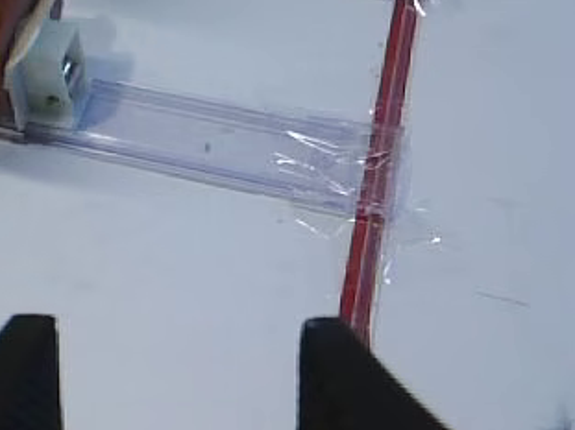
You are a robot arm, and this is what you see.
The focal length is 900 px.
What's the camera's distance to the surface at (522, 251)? about 0.336 metres
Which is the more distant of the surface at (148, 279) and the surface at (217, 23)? the surface at (217, 23)
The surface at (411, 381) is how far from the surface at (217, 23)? about 0.169 metres
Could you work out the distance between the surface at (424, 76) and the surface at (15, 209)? about 0.172 metres
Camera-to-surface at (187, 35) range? about 0.375 metres
